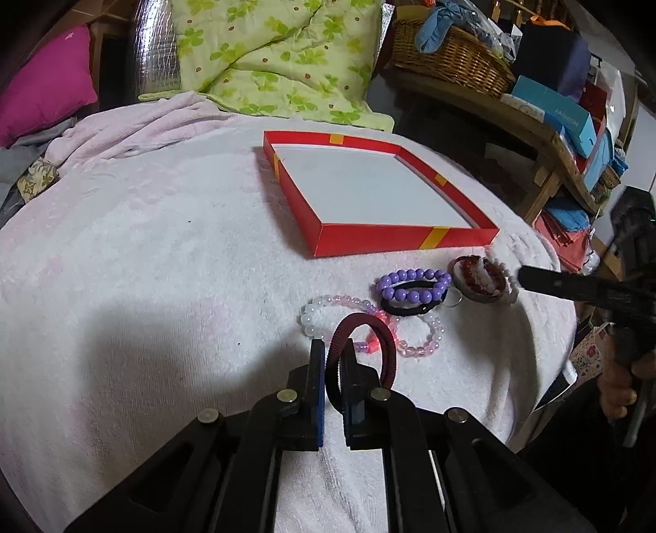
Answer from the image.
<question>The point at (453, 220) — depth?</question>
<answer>The camera is 31 centimeters from the point at (453, 220).</answer>
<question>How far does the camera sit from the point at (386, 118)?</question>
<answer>69 centimeters, roughly.</answer>
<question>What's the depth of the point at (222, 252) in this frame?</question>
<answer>Somewhere near 19 centimeters.</answer>
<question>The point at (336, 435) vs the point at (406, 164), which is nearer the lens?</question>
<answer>Looks like the point at (336, 435).</answer>
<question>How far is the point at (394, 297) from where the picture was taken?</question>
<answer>Close to 19 centimeters.</answer>
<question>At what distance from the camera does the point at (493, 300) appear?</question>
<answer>Around 22 centimeters.</answer>
